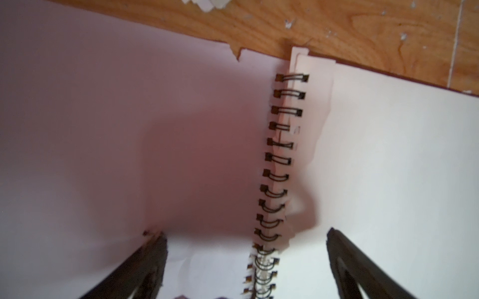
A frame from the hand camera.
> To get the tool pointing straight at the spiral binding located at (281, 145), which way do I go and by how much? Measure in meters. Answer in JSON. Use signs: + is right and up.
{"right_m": 0.023, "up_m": 0.045}
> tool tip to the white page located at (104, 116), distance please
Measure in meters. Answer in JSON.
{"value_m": 0.094}
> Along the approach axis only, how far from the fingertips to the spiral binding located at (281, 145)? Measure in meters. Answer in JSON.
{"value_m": 0.023}
